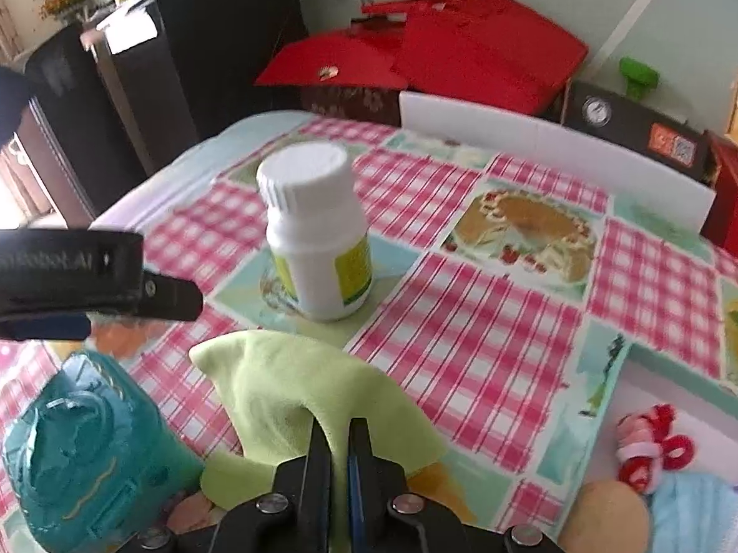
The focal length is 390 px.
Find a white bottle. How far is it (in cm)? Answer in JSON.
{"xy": [318, 226], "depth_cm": 19.5}
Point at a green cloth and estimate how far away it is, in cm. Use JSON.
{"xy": [256, 359], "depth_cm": 15.2}
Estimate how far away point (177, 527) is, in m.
0.136
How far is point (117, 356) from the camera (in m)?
0.259
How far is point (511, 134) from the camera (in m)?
0.369
